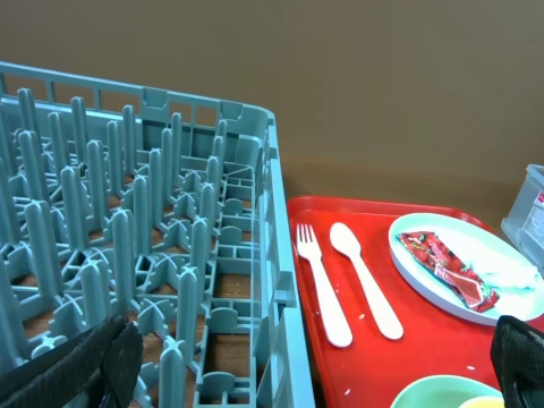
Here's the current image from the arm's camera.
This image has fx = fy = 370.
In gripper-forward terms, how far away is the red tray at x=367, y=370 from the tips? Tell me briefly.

Roughly 130 mm ahead of the tips.

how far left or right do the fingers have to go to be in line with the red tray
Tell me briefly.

That's 41 mm to the right.

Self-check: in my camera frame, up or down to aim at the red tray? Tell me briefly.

Should be down.

